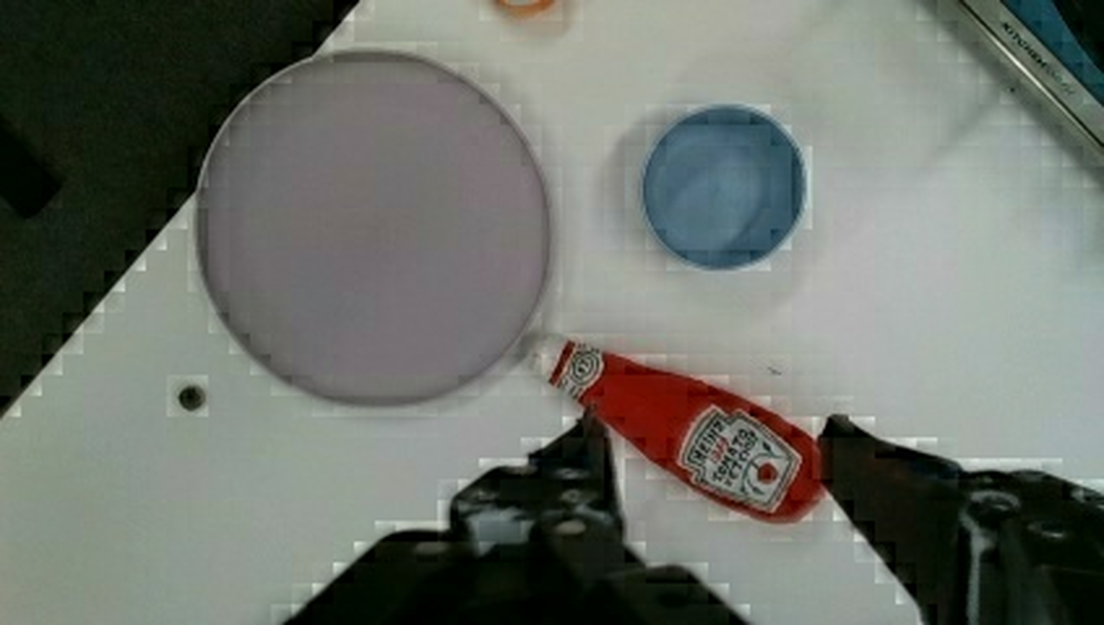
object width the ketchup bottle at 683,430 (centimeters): 6.3
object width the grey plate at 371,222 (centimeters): 24.1
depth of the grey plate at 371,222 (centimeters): 56.6
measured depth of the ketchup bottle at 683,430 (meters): 0.540
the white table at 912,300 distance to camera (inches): 23.4
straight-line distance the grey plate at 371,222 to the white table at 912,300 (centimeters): 39.7
